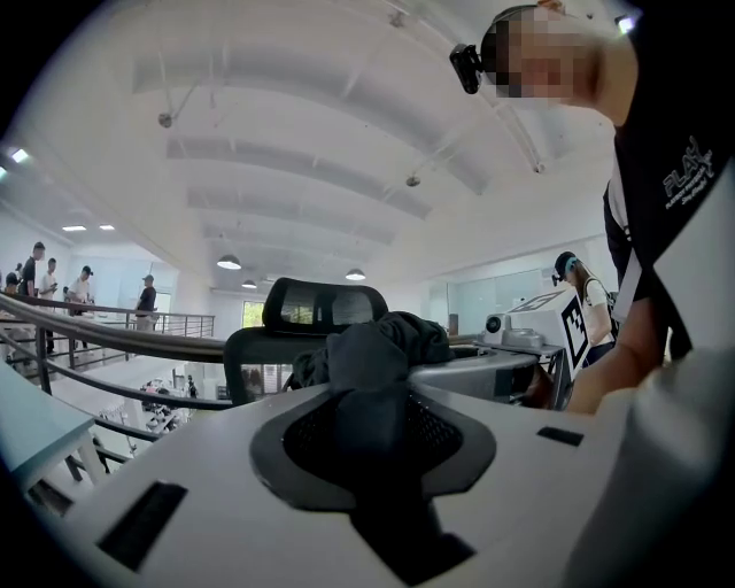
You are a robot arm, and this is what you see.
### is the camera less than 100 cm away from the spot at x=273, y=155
no

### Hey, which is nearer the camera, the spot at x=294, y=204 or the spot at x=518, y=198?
the spot at x=518, y=198

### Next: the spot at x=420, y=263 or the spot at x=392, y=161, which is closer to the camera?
the spot at x=392, y=161

